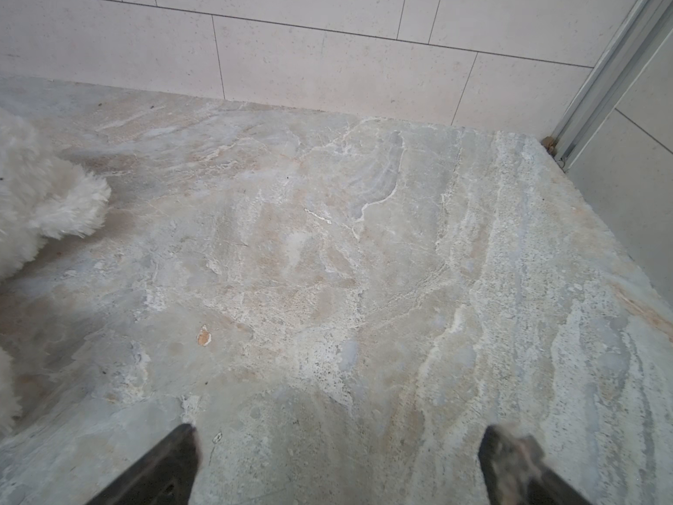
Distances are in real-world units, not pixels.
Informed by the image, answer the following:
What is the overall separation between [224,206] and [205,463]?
17.6 centimetres

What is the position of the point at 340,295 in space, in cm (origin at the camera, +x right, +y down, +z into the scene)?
(0.2, 2.9, 20.2)

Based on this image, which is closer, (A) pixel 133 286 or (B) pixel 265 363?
(B) pixel 265 363

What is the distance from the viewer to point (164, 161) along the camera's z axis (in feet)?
0.92

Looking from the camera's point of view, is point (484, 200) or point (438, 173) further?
point (438, 173)

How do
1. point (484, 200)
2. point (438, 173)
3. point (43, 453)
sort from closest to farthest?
1. point (43, 453)
2. point (484, 200)
3. point (438, 173)

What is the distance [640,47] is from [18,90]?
68.2cm

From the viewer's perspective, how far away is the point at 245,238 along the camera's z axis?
227mm

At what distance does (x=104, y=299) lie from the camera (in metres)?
0.18

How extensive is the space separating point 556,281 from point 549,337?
0.183 ft

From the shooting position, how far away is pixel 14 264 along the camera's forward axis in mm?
171

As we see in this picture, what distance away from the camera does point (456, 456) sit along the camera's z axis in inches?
5.66

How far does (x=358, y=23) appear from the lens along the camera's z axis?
1.150 feet

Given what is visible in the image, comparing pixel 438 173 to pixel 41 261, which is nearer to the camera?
pixel 41 261

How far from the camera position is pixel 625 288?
237 millimetres

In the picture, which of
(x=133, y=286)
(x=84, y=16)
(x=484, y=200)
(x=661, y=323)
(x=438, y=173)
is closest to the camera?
(x=133, y=286)

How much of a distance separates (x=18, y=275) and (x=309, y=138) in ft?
0.87

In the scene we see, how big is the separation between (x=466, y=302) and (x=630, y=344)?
11.3cm

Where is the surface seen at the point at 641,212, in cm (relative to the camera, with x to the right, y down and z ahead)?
(32.4, -3.9, 32.0)

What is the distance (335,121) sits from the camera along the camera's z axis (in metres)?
0.37

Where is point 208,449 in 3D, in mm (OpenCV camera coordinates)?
(-62, 89, 134)

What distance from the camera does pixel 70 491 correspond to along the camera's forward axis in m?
0.12

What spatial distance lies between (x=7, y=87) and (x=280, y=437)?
47.2 cm
